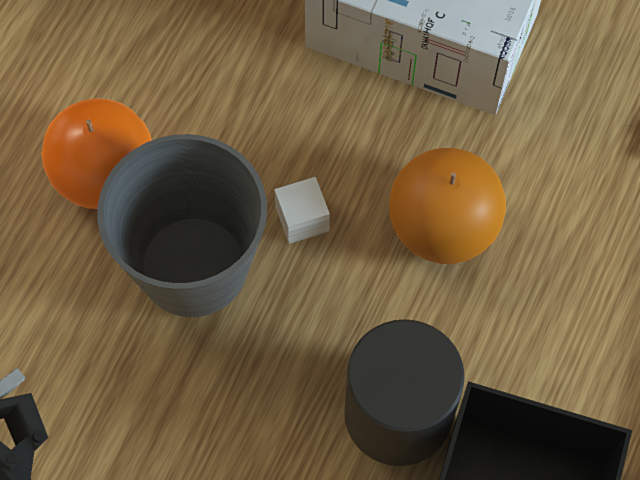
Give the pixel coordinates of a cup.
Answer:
(184, 221)

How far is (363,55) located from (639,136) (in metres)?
0.168

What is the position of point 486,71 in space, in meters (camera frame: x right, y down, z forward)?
(0.093, -0.094, 0.820)

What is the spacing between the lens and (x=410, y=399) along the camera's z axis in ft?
2.361

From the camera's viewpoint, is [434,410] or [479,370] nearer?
[434,410]

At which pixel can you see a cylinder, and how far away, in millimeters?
[402,391], 721 millimeters

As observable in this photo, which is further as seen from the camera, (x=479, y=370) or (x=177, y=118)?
(x=177, y=118)

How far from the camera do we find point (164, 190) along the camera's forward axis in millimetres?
801

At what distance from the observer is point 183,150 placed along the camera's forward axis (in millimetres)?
775

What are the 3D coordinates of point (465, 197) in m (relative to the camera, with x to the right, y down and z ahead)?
(0.077, -0.023, 0.776)

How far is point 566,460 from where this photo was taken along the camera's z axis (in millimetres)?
776

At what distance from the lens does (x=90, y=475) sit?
2.542 feet

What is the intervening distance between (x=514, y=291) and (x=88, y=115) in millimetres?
254

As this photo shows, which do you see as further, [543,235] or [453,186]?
[543,235]

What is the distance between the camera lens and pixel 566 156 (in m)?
0.850

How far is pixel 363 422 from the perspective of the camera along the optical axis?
2.400ft

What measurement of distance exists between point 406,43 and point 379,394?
21.6 cm

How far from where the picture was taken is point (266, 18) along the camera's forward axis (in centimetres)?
88.6

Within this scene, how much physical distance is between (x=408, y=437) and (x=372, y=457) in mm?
55
